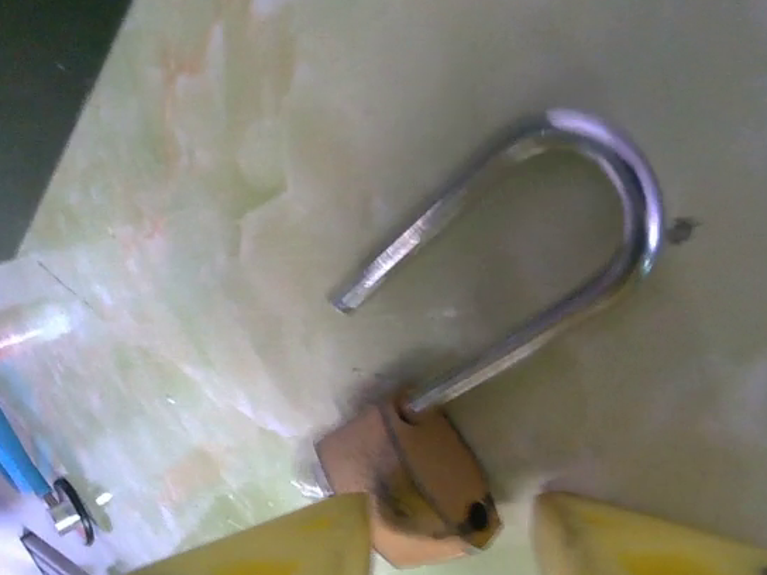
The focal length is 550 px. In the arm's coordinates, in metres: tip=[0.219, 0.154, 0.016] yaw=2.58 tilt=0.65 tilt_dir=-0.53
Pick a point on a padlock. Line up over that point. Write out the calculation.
Padlock: at (413, 477)
Spot straight below the gripper: (462, 516)
Error right in the picture ≈ -0.008 m
Error up in the picture ≈ 0.008 m
Picture right, in the arm's axes = (cos(yaw), sin(yaw)) = (cos(2.58), sin(2.58)) = (-0.846, 0.533)
Picture up, in the arm's axes = (-sin(yaw), cos(yaw)) = (-0.533, -0.846)
Move = error right * picture right + error up * picture up = -0.008 * (-0.846, 0.533) + 0.008 * (-0.533, -0.846) = (0.003, -0.011) m
New position = tip + move = (0.219, 0.154) + (0.003, -0.011) = (0.222, 0.143) m
Length of the move = sqrt(0.003^2 + (-0.011)^2) = 0.011 m
Lined up to begin with (within 0.02 m)? 0.011 < 0.02, so yes
